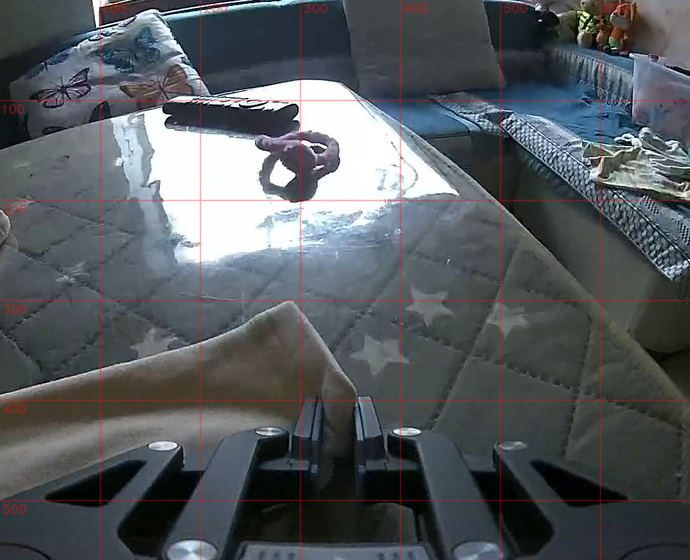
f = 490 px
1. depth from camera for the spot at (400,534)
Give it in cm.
12.5 cm.
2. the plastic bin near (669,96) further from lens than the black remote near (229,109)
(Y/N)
Y.
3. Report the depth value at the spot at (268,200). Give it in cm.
31.8 cm.
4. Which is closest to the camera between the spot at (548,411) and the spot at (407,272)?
The spot at (548,411).
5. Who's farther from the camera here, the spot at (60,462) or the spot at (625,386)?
The spot at (625,386).
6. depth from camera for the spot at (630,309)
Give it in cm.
100.9 cm.
